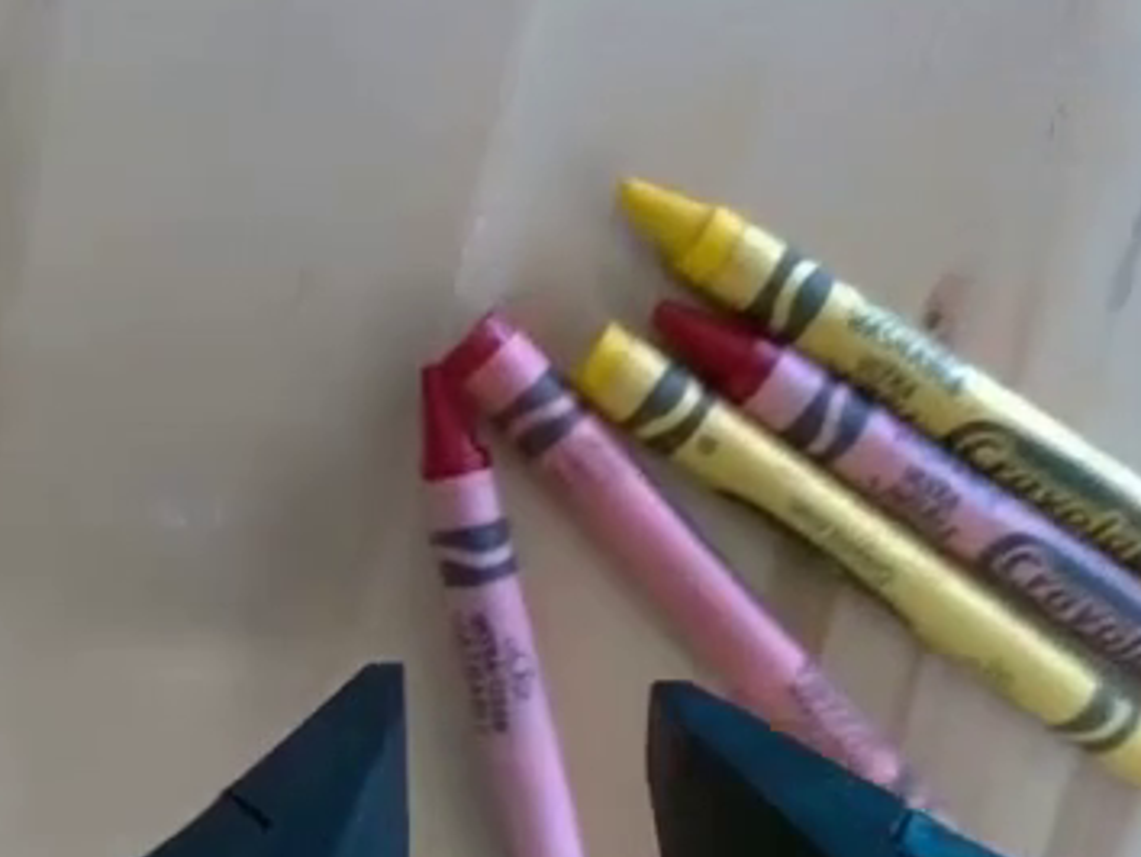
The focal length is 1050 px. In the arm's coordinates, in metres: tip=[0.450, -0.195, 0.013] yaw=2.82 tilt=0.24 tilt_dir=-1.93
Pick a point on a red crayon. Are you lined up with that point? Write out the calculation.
Red crayon: at (504, 732)
Going straight down, the gripper lands at: (549, 689)
Offset right in the picture ~ -0.005 m
Offset up in the picture ~ -0.005 m
Picture right, in the arm's axes = (cos(yaw), sin(yaw)) = (cos(2.82), sin(2.82)) = (-0.949, 0.316)
Picture up, in the arm's axes = (-sin(yaw), cos(yaw)) = (-0.316, -0.949)
Move = offset right * picture right + offset up * picture up = -0.005 * (-0.949, 0.316) + (-0.005) * (-0.316, -0.949) = (0.006, 0.003) m
Target = tip + move = (0.450, -0.195) + (0.006, 0.003) = (0.456, -0.192) m
Length of the move = sqrt(0.006**2 + 0.003**2) = 0.007 m
Lined up (within 0.02 m)? 0.007 < 0.02, so yes
